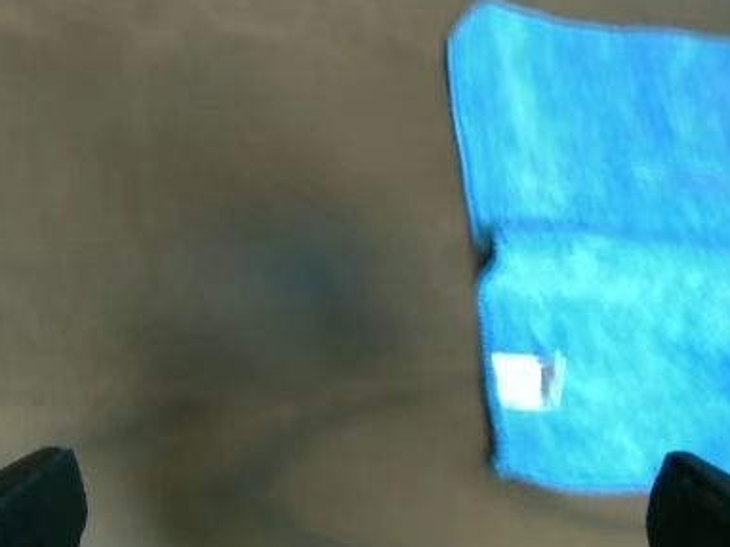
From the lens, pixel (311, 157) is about 298 mm away.
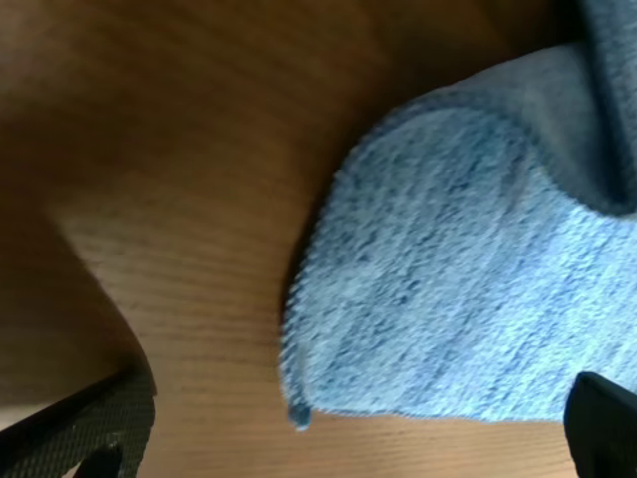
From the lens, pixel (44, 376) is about 89 mm away.
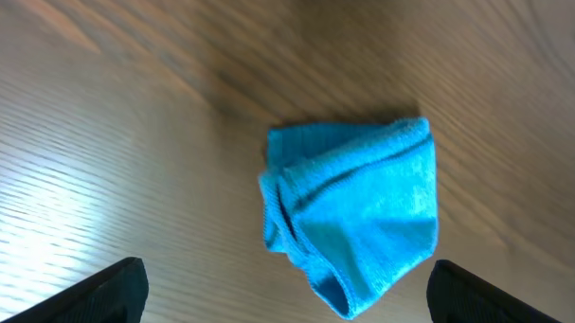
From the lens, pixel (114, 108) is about 196 mm away.
